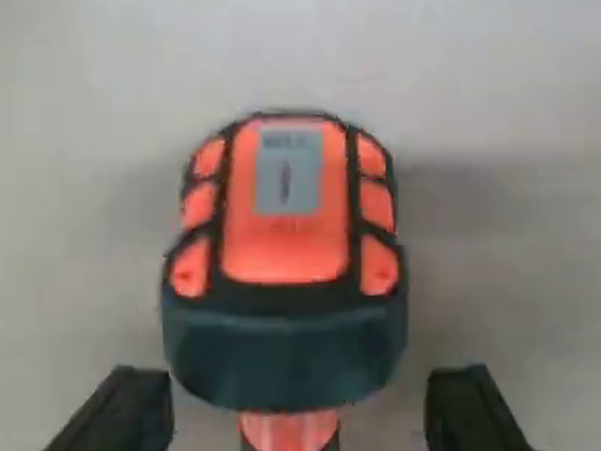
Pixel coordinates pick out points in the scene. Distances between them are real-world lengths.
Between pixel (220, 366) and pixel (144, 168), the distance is 109 millimeters.
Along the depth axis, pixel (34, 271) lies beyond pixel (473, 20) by 39 millimeters.
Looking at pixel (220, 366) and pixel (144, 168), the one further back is pixel (144, 168).
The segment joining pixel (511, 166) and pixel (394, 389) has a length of 106 millimeters.
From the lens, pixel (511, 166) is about 227 millimeters away.
